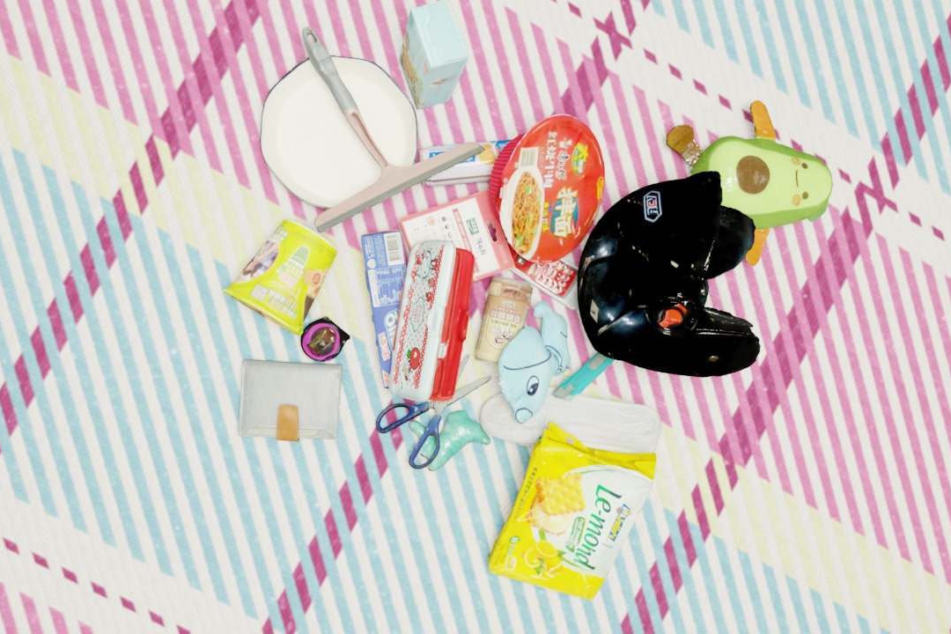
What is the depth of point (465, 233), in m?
1.069
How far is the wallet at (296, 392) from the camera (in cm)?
107.2
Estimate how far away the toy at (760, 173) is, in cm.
111.4
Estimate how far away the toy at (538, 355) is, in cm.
106.6
